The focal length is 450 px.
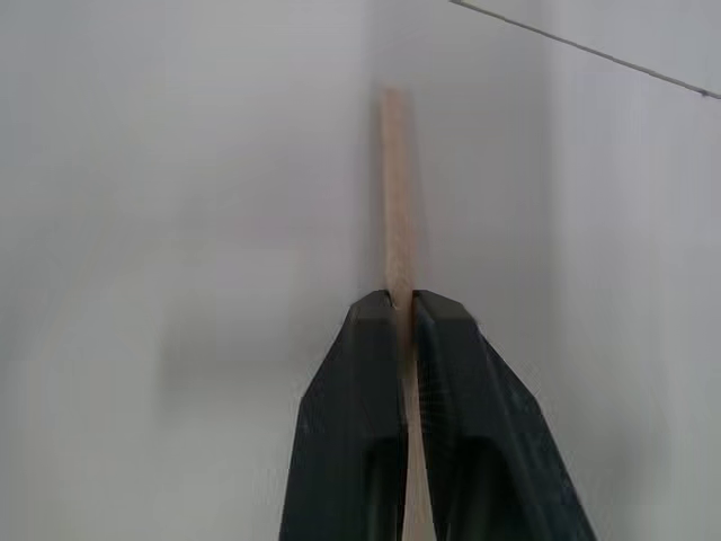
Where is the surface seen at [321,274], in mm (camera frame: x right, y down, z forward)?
(-9, 0, 103)

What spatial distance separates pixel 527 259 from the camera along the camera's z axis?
11.3cm

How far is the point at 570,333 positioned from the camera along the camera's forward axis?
0.367 feet

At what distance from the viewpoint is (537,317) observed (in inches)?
4.37

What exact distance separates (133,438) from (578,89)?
14.4 cm

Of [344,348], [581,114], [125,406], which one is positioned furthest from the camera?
[581,114]

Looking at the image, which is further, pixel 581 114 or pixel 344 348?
pixel 581 114

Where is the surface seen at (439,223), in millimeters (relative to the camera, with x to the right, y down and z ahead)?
(19, -12, 109)

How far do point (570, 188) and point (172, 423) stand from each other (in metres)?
0.114

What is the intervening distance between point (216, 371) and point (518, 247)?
0.078 metres

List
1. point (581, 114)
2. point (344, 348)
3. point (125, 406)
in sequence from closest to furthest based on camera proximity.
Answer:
point (344, 348) < point (125, 406) < point (581, 114)

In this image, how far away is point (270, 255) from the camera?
4.05 inches

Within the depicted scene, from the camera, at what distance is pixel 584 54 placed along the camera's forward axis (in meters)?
0.127

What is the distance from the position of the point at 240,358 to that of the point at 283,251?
2.6cm

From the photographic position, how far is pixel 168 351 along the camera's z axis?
0.098m

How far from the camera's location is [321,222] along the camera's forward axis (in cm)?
10.5

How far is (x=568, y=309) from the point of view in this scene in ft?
0.371

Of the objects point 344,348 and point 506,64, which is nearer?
point 344,348

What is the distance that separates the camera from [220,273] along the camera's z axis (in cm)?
10.1

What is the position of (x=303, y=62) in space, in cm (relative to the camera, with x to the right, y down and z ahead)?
(-1.5, -5.3, 11.2)

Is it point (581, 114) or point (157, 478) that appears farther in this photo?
point (581, 114)

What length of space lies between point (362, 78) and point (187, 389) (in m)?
0.086

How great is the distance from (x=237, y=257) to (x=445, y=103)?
0.066 meters
